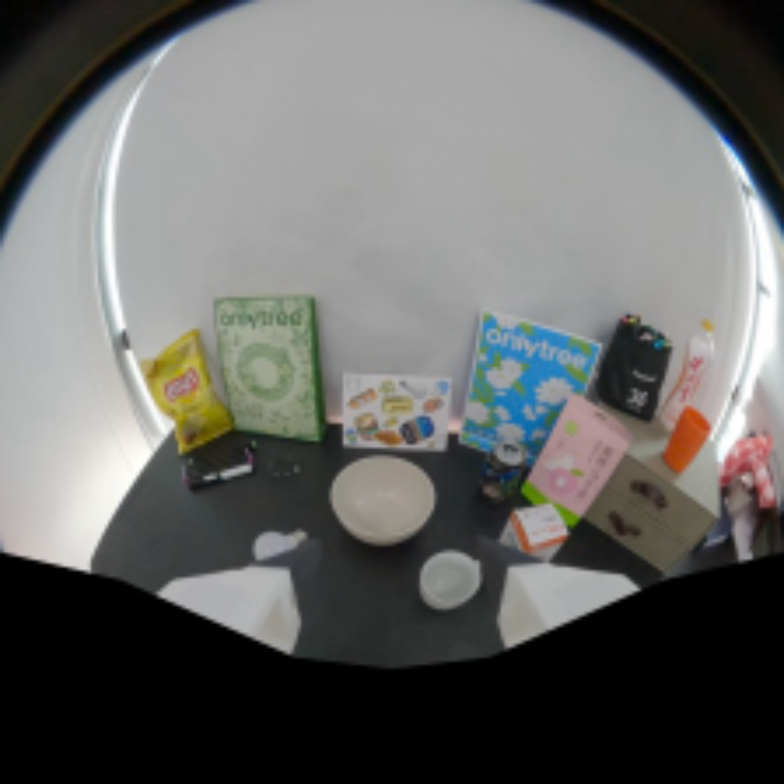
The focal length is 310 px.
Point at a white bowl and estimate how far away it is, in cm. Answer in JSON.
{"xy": [383, 498], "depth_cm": 48.4}
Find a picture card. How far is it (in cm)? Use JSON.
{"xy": [397, 411], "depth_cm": 58.9}
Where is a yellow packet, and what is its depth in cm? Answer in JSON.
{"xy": [187, 390], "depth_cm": 51.5}
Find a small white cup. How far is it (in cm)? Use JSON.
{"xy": [449, 579], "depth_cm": 35.0}
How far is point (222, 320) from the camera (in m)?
0.500
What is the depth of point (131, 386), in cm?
59.7
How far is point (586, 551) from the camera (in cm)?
39.7
